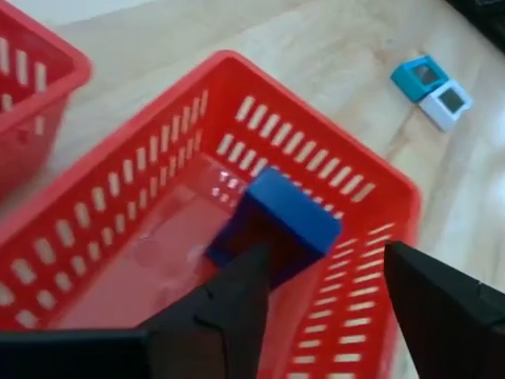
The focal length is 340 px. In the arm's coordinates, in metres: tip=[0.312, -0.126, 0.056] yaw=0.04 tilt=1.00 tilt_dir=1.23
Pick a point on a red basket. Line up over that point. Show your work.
Red basket: pixel (92, 259)
Going straight down, the gripper lands at: (316, 257)
Error right in the picture ≈ -0.066 m
Error up in the picture ≈ 0.005 m
Picture right, in the arm's axes = (cos(yaw), sin(yaw)) = (cos(0.04), sin(0.04)) = (0.999, 0.040)
Picture up, in the arm's axes = (-sin(yaw), cos(yaw)) = (-0.040, 0.999)
Move = error right · picture right + error up · picture up = -0.066 · (0.999, 0.040) + 0.005 · (-0.040, 0.999) = (-0.066, 0.002) m
New position = tip + move = (0.312, -0.126) + (-0.066, 0.002) = (0.246, -0.124) m
Distance to move = √((-0.066)² + 0.002²) = 0.066 m
Lined up to begin with (within 0.02 m)? 0.066 ≥ 0.02, so no
